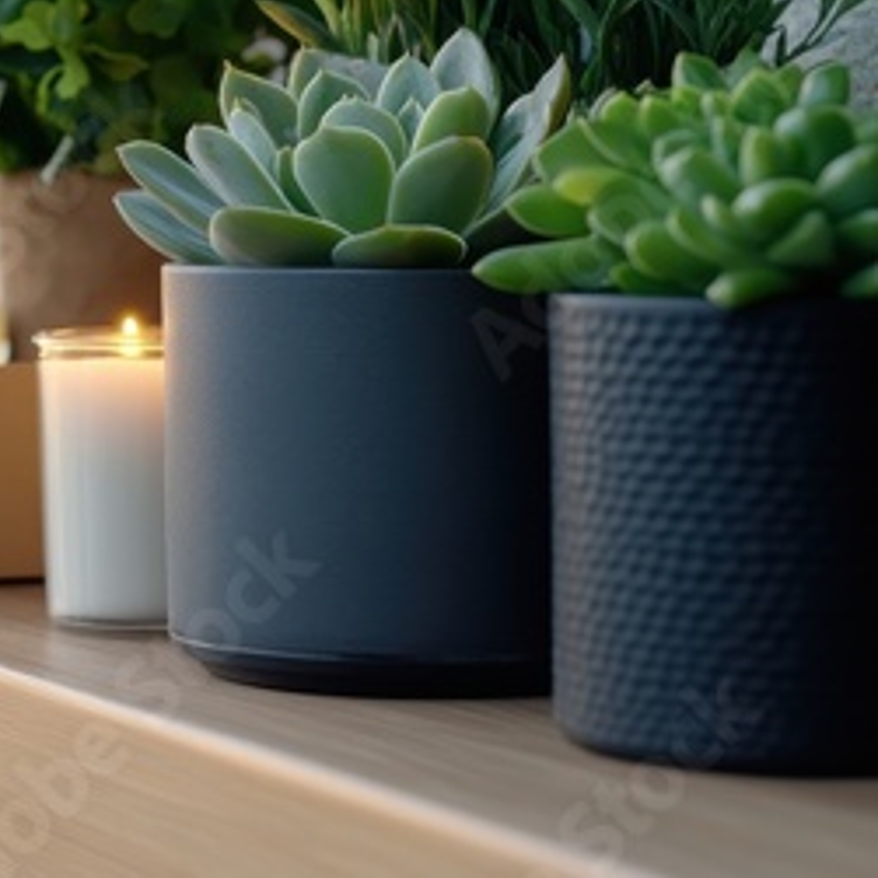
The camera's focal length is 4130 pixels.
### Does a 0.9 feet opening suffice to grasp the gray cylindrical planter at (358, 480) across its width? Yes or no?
Yes

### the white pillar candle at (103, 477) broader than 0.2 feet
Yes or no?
No

